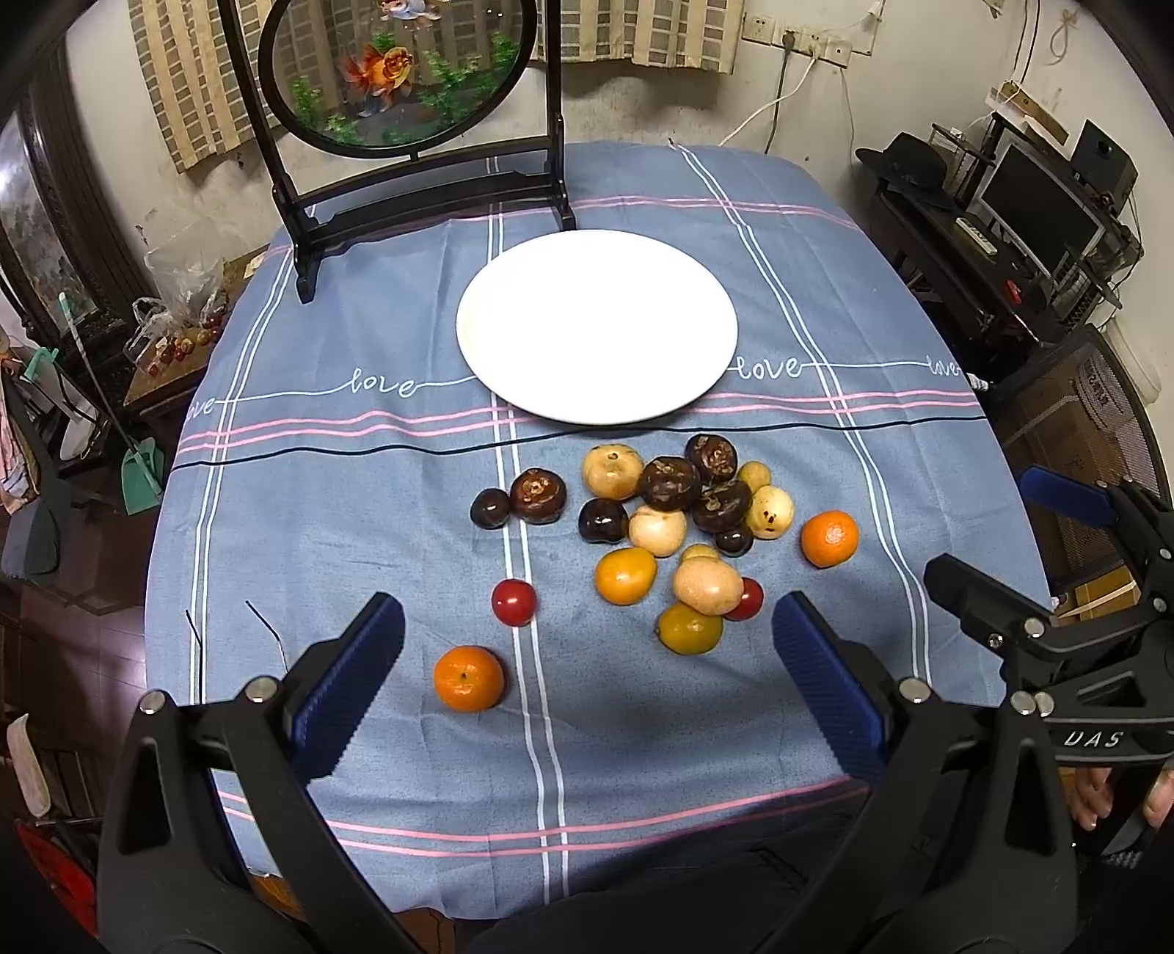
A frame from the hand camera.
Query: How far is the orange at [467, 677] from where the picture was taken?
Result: Approximately 25.1 cm
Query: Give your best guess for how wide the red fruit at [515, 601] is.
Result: Approximately 3.0 cm
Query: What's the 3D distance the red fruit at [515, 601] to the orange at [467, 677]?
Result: Approximately 6.1 cm
